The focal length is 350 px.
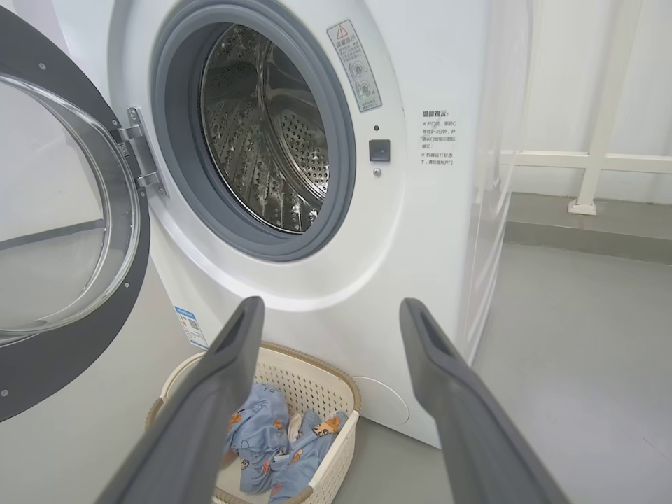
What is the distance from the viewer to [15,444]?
0.581 metres

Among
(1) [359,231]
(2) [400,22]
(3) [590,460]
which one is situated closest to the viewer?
(2) [400,22]

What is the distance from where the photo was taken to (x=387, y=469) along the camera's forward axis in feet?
1.644

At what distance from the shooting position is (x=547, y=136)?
992 mm

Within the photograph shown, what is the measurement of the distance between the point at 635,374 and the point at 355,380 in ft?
1.633

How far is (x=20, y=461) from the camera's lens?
55.0 cm

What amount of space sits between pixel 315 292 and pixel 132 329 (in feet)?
1.996

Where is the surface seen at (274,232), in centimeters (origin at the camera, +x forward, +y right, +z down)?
(53.7, -9.6, -3.0)

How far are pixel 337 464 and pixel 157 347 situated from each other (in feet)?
1.817

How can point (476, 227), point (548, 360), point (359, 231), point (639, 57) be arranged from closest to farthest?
1. point (476, 227)
2. point (359, 231)
3. point (548, 360)
4. point (639, 57)

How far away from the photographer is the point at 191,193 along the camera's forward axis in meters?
0.516

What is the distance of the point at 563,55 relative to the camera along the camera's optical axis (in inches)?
34.87

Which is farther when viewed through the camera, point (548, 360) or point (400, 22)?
point (548, 360)

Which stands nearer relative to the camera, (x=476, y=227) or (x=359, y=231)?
(x=476, y=227)

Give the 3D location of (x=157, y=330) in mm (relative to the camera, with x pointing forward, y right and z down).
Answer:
(830, -439, 193)

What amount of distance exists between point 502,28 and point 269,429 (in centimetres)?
53.4

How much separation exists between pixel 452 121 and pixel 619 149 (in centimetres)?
94.7

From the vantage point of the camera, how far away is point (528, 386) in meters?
0.608

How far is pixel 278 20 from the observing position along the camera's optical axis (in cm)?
32.4

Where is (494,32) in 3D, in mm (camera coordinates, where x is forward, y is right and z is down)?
(257, 118, -163)

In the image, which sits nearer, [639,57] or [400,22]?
[400,22]

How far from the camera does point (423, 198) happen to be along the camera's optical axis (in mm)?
327

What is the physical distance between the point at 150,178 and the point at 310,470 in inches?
18.62
